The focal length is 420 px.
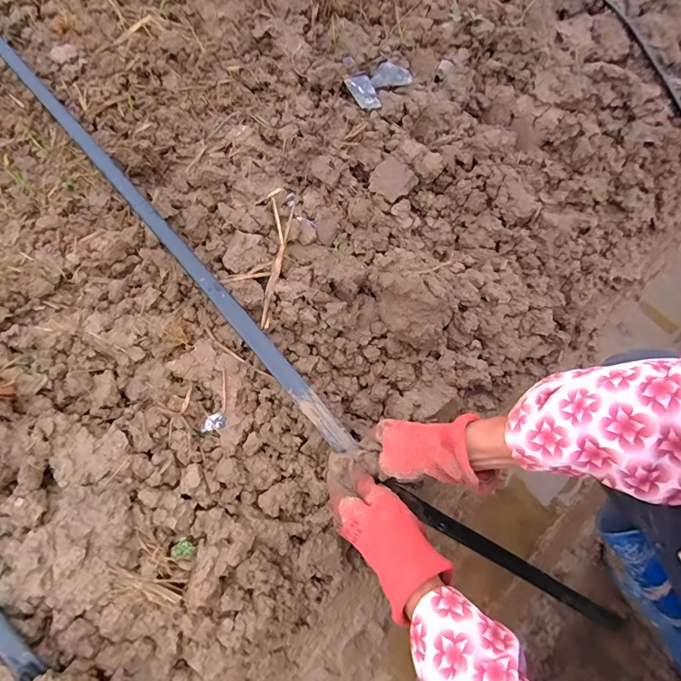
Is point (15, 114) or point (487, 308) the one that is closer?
point (487, 308)

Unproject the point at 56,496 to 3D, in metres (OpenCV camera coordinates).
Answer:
(-0.325, 0.178, 0.479)

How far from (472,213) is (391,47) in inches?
16.45

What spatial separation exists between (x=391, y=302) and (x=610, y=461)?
0.285 m

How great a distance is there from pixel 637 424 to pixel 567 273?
1.263 ft

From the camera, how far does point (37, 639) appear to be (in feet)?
1.438

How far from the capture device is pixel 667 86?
2.342ft

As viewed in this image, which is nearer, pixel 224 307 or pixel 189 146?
pixel 224 307

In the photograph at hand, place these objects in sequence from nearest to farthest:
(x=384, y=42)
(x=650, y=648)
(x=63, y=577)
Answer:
(x=63, y=577), (x=650, y=648), (x=384, y=42)

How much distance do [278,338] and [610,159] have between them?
24.00 inches

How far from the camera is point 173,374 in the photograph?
0.551m

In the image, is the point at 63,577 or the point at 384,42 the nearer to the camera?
the point at 63,577

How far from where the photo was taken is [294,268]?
1.818 feet

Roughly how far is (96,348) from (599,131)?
81.5 centimetres

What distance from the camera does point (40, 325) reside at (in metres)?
0.555

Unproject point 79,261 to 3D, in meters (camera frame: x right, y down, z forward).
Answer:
(-0.358, -0.109, 0.575)

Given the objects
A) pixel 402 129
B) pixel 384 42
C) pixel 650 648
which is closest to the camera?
pixel 650 648

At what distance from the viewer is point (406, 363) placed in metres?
0.565

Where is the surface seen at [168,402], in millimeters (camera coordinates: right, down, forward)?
(-216, 78, 525)

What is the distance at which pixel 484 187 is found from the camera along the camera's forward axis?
24.99 inches

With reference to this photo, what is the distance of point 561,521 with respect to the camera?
63.6 cm

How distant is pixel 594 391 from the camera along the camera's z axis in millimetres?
331

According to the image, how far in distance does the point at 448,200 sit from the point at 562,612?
1.923ft
